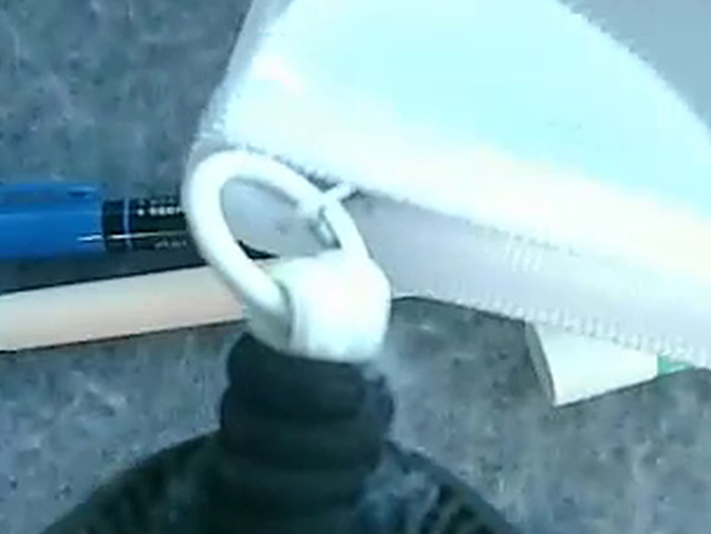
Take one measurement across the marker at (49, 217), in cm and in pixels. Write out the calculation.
Actual span ≈ 1.6 cm
Edge pixels: (48, 182), (51, 259)
Span in pixels = √((51 − 48)² + (259 − 182)²) = 77 px
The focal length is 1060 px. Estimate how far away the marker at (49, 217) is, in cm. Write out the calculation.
Depth = focal length × actual span / span in pixels = 1060 × 1.6 / 77 = 22.0 cm
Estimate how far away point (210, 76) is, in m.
0.23
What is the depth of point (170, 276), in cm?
22.1
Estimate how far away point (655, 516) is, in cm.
22.6
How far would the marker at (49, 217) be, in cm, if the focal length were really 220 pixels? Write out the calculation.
Depth = focal length × actual span / span in pixels = 220 × 1.6 / 77 = 4.6 cm
